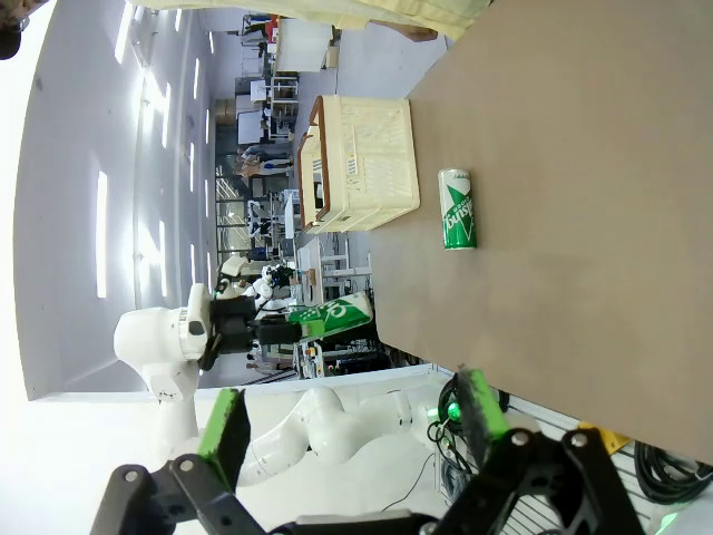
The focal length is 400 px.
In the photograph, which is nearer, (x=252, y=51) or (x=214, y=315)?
(x=214, y=315)

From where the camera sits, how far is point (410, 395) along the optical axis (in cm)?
101.1

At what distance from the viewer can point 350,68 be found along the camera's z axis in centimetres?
404.1

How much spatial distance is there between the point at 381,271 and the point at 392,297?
0.097 m

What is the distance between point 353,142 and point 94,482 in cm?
192.5

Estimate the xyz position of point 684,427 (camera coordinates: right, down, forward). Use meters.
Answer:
(0.316, 0.146, 0.271)

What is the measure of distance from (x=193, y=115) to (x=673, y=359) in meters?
5.765

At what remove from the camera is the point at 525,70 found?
0.464 metres

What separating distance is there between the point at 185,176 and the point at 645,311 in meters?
5.230

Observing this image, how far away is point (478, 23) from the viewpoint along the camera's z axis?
1.781ft

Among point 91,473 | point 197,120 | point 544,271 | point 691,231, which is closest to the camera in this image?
point 691,231

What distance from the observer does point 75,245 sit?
2.486 m

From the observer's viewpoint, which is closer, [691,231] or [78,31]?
[691,231]

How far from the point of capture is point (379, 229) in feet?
3.644

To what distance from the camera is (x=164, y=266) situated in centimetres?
429.8

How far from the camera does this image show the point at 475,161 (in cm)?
62.1

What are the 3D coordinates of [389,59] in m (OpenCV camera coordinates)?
(0.274, -1.769, 2.963)

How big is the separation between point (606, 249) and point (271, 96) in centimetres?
564.6

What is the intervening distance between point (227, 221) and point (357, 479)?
437.5cm

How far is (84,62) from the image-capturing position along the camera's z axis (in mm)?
2348

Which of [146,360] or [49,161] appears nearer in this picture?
[146,360]

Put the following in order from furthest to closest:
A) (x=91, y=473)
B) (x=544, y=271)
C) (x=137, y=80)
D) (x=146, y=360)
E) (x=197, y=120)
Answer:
1. (x=197, y=120)
2. (x=137, y=80)
3. (x=91, y=473)
4. (x=146, y=360)
5. (x=544, y=271)

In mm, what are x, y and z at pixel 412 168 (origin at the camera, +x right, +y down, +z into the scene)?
(122, -228, 834)
